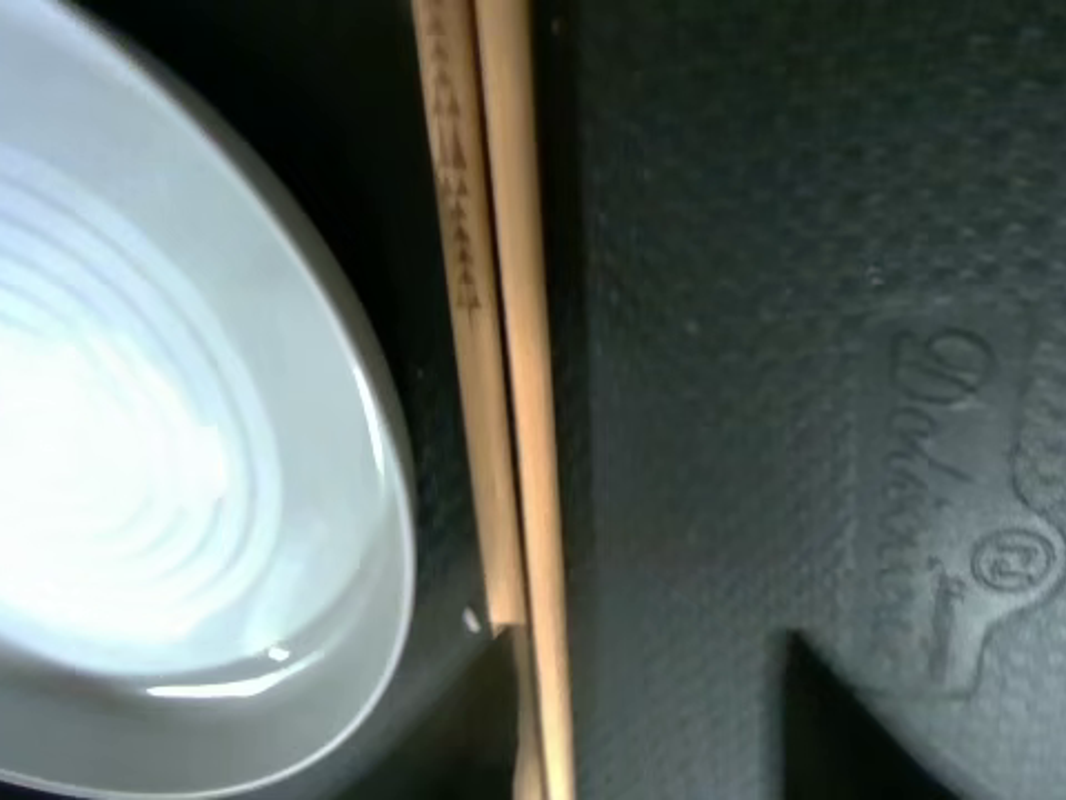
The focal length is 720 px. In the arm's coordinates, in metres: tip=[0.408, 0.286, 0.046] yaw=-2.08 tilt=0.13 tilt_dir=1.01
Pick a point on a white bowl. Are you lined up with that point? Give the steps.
White bowl: pixel (172, 510)
Spot straight below the gripper: (672, 475)
Error right in the image ≈ -0.112 m
Error up in the image ≈ -0.018 m
Image right, in the arm's axes = (cos(yaw), sin(yaw)) = (cos(-2.08), sin(-2.08)) = (-0.487, -0.873)
Image up, in the arm's axes = (-sin(yaw), cos(yaw)) = (0.873, -0.487)
Move = error right × image right + error up × image up = -0.112 × (-0.487, -0.873) + (-0.018) × (0.873, -0.487) = (0.039, 0.107) m
Target = tip + move = (0.408, 0.286) + (0.039, 0.107) = (0.447, 0.393) m
Distance to move = √(0.039² + 0.107²) = 0.114 m
Lined up (within 0.02 m)? 0.114 ≥ 0.02, so no
